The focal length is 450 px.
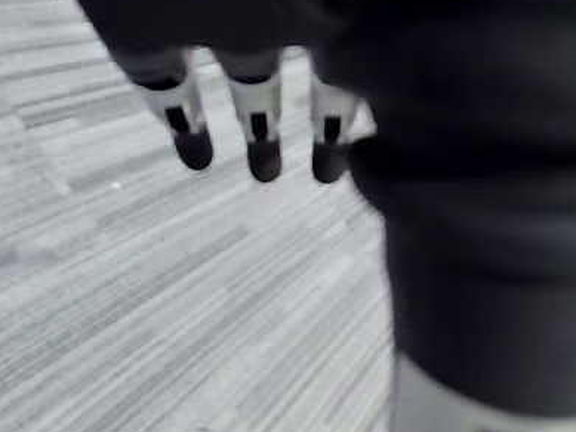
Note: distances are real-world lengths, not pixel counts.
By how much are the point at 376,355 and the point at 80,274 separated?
0.463m

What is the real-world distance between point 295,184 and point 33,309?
45.2 centimetres

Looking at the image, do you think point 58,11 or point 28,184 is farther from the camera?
point 58,11

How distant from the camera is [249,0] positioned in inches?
2.85

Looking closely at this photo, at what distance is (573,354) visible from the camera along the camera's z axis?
0.066 meters

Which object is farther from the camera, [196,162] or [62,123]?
[62,123]

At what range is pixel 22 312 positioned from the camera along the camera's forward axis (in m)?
0.463

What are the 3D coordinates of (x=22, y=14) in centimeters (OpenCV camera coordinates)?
(-36.6, -27.7, 62.2)

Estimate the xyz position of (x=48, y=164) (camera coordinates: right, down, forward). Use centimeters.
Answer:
(-29.7, -6.3, 54.8)

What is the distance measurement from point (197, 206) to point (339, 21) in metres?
0.600

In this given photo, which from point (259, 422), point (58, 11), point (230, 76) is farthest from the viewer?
point (58, 11)

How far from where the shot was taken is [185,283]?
581mm

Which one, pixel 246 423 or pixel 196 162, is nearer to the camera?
pixel 196 162

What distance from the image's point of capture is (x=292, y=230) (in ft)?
2.397

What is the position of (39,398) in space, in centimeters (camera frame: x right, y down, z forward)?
(-25.3, 18.6, 43.7)

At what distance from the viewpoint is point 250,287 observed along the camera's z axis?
0.636 metres

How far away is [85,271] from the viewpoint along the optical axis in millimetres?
516

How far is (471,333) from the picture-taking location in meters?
0.070

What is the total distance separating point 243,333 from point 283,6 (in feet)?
1.843

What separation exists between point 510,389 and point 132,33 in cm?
8.9

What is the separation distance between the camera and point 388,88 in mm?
62

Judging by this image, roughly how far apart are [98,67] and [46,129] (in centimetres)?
14.2

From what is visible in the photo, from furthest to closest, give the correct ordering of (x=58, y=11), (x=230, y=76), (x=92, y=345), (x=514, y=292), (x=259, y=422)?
(x=58, y=11), (x=259, y=422), (x=92, y=345), (x=230, y=76), (x=514, y=292)
